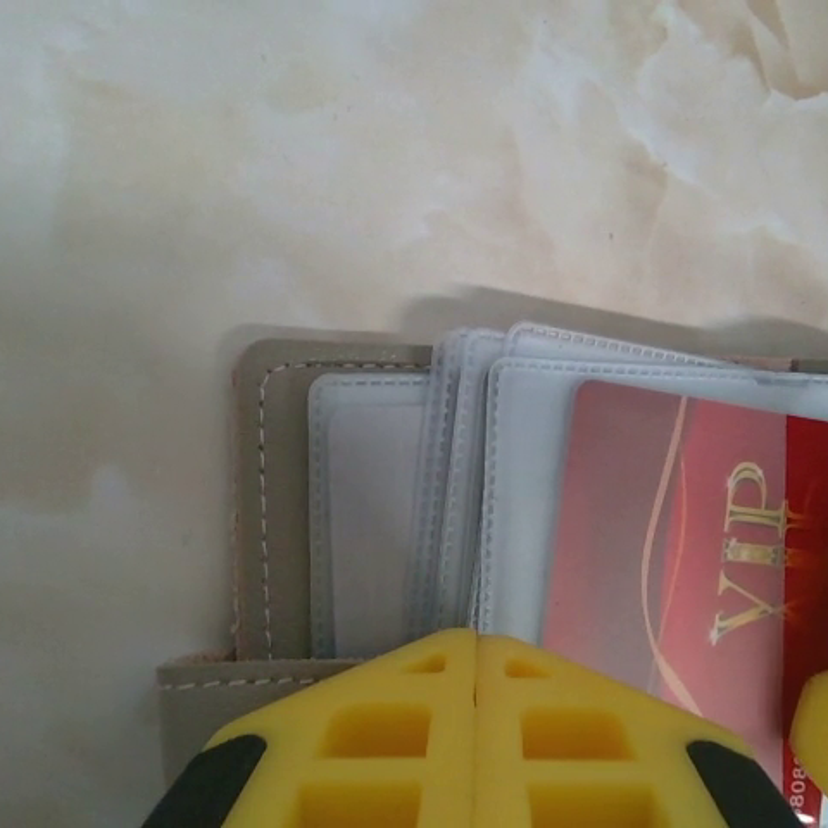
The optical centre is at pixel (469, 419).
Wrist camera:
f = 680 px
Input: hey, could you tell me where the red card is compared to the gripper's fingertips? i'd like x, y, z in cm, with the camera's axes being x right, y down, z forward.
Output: 3.5, -1.6, 1.1
